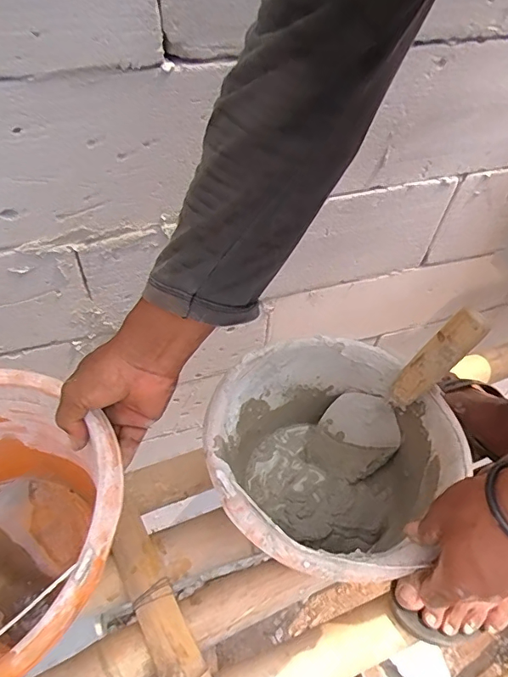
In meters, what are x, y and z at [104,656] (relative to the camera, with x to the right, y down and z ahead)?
(-0.151, 0.320, 0.480)

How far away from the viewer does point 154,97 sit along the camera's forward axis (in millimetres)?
516

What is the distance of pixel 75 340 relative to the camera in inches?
30.95

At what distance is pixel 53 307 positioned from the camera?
714mm

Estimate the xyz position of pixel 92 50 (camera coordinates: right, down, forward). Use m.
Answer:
(-0.157, -0.280, 0.463)

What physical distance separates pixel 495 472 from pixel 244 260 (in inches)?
8.86

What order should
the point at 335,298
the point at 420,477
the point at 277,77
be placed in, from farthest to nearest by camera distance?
the point at 335,298
the point at 420,477
the point at 277,77

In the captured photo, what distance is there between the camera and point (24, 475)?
525 mm

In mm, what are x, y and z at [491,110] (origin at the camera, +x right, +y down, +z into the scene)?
(346, -332, 695)

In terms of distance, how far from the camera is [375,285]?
94.1 centimetres

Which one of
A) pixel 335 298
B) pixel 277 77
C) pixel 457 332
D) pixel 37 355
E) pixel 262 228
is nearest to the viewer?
pixel 277 77

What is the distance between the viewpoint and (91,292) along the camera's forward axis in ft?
2.337

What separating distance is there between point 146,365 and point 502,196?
761mm

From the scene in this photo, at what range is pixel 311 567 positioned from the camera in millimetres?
378

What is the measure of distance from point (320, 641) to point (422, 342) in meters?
0.821

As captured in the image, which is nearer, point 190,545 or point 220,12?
point 220,12

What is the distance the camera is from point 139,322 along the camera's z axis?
1.242ft

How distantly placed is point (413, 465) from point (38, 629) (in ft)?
1.231

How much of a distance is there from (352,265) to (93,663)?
688 millimetres

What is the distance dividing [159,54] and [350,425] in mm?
452

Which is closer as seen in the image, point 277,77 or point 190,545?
point 277,77

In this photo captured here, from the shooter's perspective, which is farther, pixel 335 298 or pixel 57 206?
pixel 335 298

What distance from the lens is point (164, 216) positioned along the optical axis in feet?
2.118
